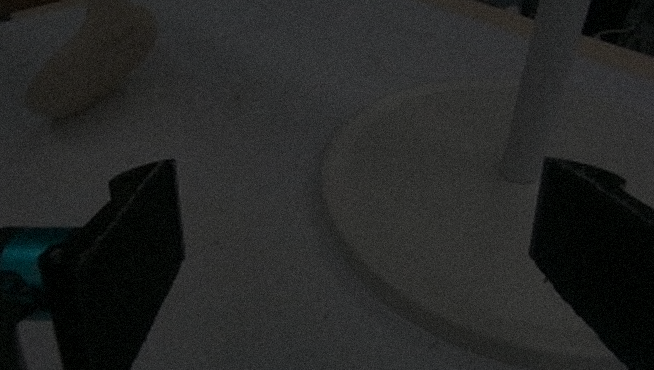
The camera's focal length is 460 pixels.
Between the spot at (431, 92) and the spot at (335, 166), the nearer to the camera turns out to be the spot at (335, 166).
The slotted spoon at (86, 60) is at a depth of 0.28 m.
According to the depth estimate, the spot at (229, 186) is 0.26 m from the camera.
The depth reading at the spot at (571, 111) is 0.29 m.
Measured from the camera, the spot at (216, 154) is 0.29 m away.
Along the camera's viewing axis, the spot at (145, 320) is 0.08 m out.
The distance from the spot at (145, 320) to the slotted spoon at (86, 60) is 0.26 m.
